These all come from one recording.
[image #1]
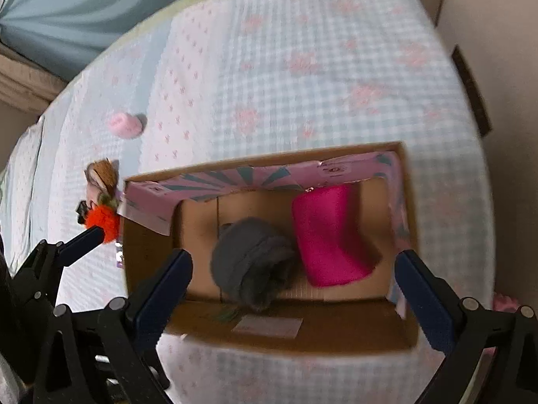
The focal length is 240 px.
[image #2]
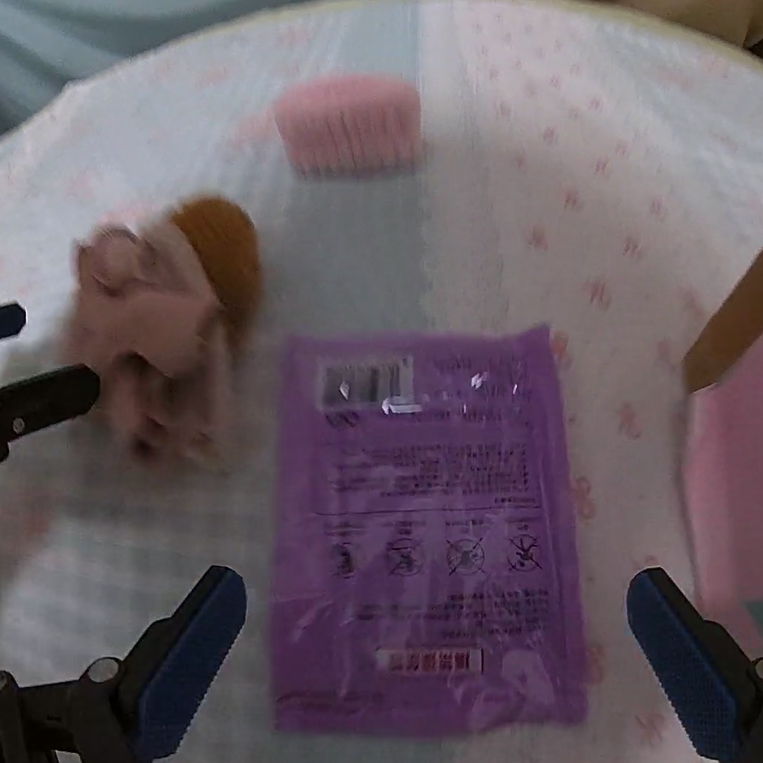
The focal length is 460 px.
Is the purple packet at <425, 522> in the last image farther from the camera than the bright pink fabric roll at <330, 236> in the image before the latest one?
No

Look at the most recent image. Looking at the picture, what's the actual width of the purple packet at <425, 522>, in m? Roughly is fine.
0.10 m

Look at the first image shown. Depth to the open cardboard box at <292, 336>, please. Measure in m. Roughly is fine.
0.19 m

